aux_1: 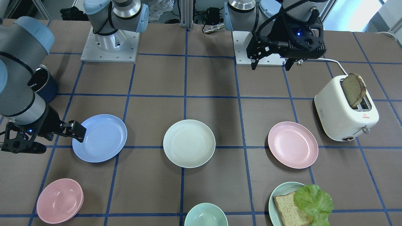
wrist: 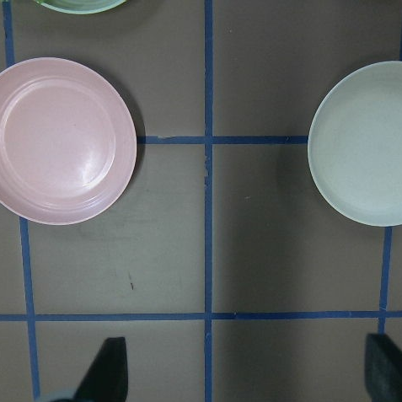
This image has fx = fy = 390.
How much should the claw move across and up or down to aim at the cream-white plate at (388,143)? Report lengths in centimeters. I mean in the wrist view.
Right: 20.8 cm, up: 9.5 cm.

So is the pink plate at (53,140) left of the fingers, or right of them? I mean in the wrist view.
Left.

